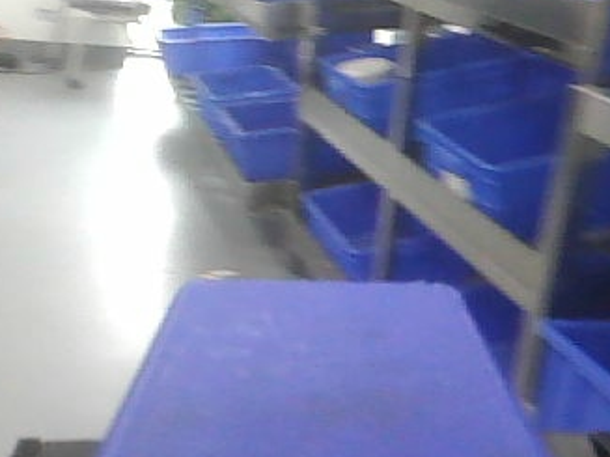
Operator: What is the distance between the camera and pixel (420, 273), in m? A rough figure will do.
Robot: Maybe 2.13 m.
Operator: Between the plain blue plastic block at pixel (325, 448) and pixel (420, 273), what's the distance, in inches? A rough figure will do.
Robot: The distance is about 81 in.
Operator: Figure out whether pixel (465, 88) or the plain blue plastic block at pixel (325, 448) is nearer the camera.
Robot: The plain blue plastic block at pixel (325, 448) sits closer.
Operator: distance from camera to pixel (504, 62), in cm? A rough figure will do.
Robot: About 218 cm from the camera.
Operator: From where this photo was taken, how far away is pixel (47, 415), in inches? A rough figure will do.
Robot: Depth: 74 in.
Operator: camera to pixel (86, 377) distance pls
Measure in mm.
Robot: That's 2033 mm.
